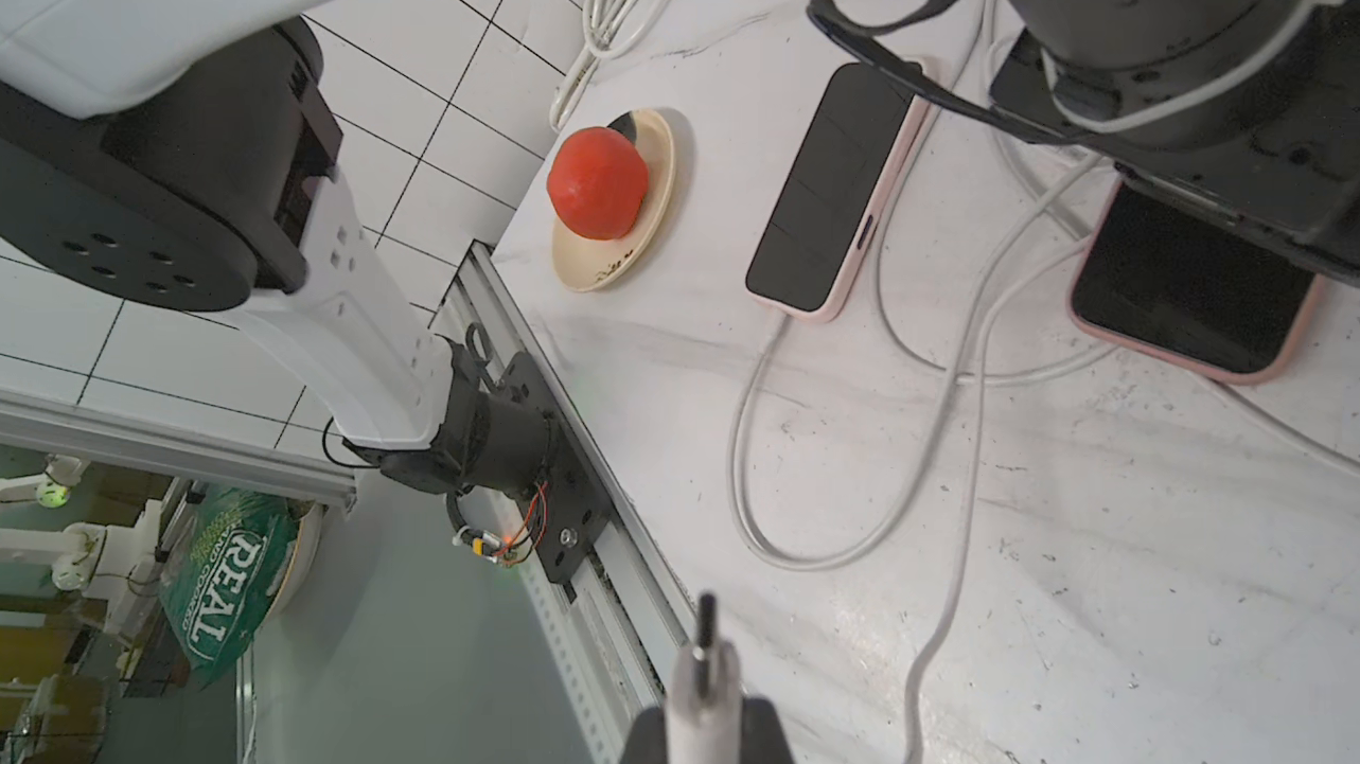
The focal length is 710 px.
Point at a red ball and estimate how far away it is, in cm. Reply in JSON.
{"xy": [600, 167], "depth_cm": 53.8}
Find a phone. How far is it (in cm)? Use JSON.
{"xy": [869, 119], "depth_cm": 42.2}
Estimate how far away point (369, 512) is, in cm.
75.1
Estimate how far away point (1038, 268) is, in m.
0.326
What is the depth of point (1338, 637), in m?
0.222
